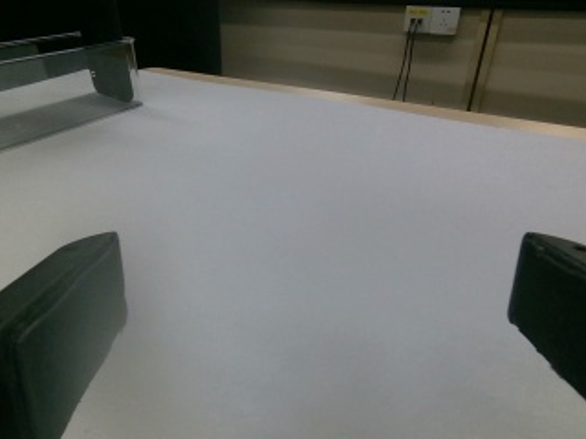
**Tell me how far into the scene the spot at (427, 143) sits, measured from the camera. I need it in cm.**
Seen from the camera, the spot at (427, 143) lies at a depth of 35.4cm.

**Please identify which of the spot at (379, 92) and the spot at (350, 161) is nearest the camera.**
Of the spot at (379, 92) and the spot at (350, 161), the lower depth value goes to the spot at (350, 161).

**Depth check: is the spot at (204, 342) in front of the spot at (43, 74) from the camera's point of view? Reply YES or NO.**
YES

